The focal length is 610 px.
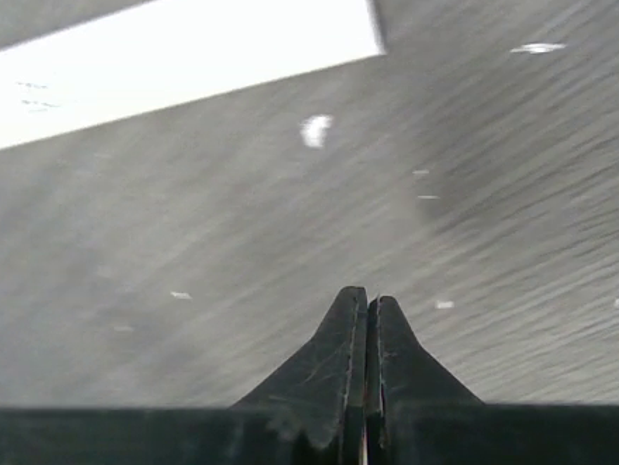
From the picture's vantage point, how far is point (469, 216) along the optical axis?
0.164 m

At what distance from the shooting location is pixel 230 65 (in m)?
0.179

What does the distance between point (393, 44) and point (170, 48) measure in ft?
0.224

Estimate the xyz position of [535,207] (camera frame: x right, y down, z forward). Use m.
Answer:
(0.060, -0.007, 0.155)

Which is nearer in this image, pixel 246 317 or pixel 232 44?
pixel 232 44

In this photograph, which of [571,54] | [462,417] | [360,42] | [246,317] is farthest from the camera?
[246,317]

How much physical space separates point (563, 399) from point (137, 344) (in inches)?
6.16

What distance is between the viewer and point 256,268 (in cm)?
20.3

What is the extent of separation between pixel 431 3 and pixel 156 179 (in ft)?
0.348

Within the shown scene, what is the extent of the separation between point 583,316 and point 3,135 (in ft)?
0.665

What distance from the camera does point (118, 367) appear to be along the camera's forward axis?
0.250m

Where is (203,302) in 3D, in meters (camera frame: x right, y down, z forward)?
(-0.036, 0.024, 0.218)

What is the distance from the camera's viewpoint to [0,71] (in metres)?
0.216

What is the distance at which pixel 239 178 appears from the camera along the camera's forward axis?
0.633 ft

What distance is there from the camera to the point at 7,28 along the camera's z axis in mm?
211

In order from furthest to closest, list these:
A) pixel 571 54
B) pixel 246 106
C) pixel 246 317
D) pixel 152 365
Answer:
1. pixel 152 365
2. pixel 246 317
3. pixel 246 106
4. pixel 571 54

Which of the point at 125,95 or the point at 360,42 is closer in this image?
the point at 360,42

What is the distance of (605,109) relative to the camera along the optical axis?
140 mm

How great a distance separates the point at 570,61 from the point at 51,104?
0.537 ft

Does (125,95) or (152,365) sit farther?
(152,365)

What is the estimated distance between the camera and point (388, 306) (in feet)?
0.446

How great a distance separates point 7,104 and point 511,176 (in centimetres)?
17.1

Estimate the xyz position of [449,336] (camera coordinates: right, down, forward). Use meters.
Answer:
(0.043, 0.031, 0.180)
